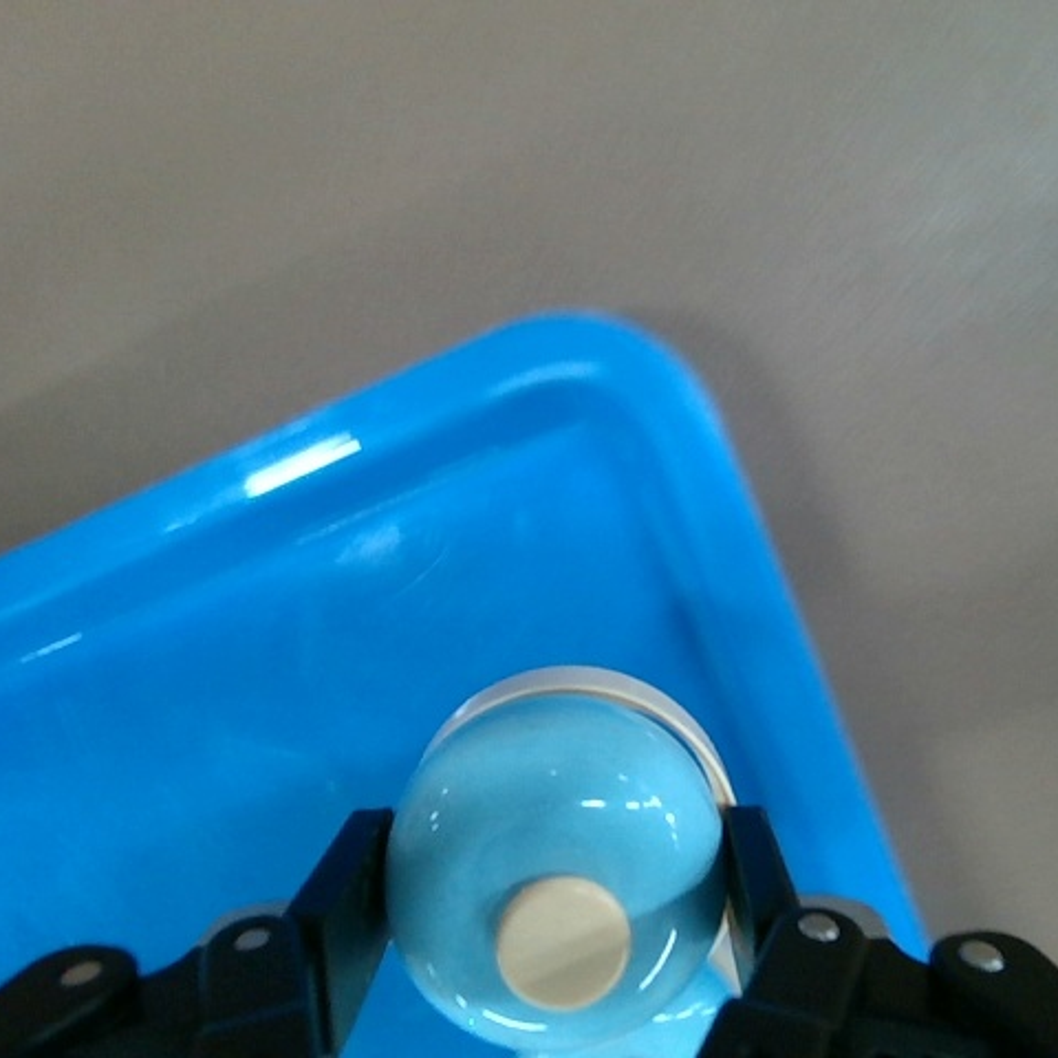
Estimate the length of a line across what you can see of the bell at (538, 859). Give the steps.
Real size: about 5.2 cm
Edge pixels: (389, 852), (721, 868)
Size in pixels = sqrt((721 - 389)^2 + (868 - 852)^2) = 332 px
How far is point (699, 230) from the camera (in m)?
0.207
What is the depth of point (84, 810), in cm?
24.8
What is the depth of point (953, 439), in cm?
20.5
